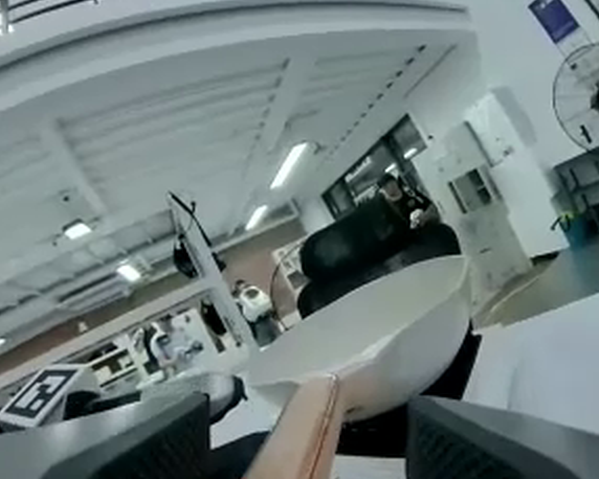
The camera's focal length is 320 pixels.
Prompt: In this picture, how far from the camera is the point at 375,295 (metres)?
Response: 0.503 metres.

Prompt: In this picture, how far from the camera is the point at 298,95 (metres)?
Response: 2.794 metres.

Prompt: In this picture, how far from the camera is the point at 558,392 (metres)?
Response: 0.288 metres.

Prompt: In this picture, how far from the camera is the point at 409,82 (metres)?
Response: 3.630 metres.

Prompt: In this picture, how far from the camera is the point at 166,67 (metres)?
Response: 1.622 metres.

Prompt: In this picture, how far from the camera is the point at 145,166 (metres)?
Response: 2.924 metres.

